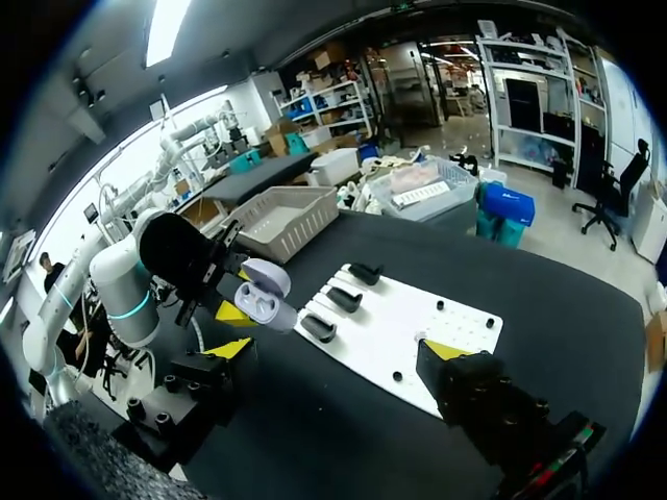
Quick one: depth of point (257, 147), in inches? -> 144 inches or so.
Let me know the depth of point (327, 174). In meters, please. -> Around 1.70 meters.
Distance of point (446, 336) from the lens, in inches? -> Depth: 10 inches.
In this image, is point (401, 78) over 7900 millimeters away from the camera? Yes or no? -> No
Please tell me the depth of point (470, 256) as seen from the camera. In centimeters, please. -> Roughly 35 centimeters.
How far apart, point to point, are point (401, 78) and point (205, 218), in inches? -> They're about 204 inches apart.
